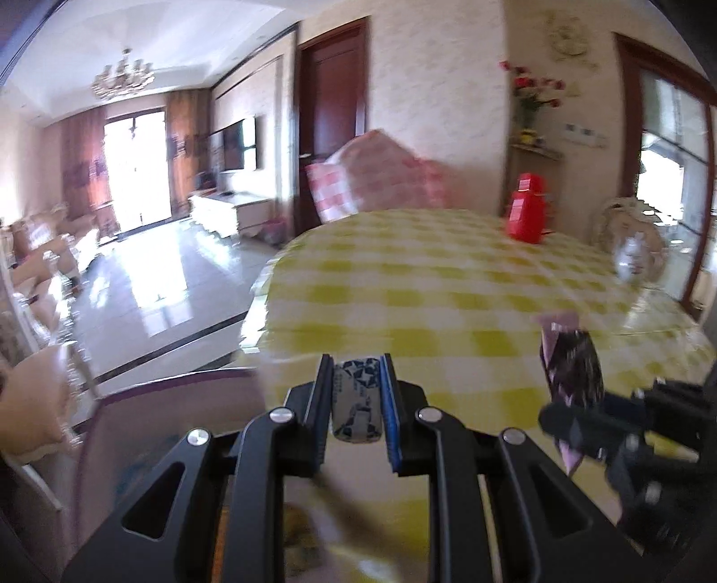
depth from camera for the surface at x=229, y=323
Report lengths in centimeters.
171 centimeters
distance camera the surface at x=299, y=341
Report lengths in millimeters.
333 millimeters
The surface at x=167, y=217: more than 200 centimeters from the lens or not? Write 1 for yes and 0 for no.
1
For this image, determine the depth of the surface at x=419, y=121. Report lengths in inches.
58 inches
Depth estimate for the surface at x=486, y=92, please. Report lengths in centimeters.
110 centimeters
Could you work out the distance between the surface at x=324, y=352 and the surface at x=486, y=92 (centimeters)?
160 centimeters
